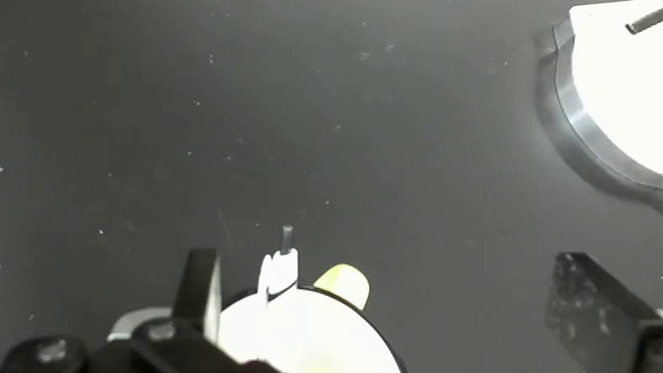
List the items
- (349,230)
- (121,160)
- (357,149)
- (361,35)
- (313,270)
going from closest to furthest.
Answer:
(121,160)
(313,270)
(349,230)
(357,149)
(361,35)

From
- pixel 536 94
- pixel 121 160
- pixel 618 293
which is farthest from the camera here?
pixel 536 94

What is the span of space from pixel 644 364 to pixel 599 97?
1.437ft

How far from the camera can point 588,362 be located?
147 millimetres

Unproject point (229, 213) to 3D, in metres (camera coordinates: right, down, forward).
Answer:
(-0.058, 0.015, 0.343)

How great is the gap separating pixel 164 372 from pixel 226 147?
0.879 feet

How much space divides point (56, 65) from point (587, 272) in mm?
299

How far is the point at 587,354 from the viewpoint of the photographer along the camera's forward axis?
14.7cm

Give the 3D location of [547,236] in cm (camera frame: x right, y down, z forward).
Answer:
(14.7, 3.5, 44.0)

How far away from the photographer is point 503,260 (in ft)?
1.35

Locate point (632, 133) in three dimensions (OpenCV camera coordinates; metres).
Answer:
(0.229, -0.040, 0.498)

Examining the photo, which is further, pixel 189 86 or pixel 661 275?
pixel 661 275

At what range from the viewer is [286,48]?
0.42 meters

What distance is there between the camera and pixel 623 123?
499mm

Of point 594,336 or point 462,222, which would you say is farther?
point 462,222

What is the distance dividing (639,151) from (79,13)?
413 mm

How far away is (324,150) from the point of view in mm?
391

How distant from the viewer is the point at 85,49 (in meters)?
0.35

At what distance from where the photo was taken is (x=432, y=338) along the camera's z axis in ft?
1.20

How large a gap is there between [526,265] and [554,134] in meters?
0.12

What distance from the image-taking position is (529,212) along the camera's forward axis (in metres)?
0.44

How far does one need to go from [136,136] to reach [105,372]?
250 mm

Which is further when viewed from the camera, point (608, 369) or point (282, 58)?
point (282, 58)
